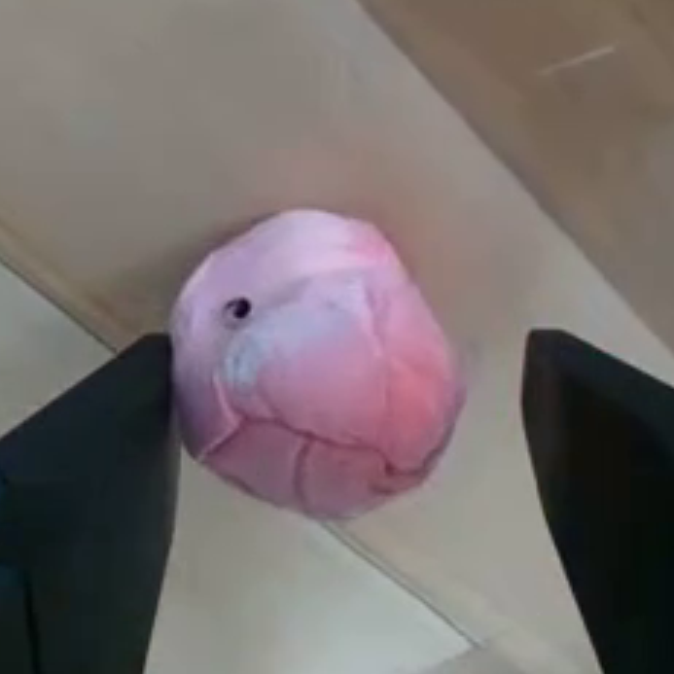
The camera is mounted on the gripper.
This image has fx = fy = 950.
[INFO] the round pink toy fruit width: 0.029 m
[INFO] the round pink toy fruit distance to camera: 0.094 m
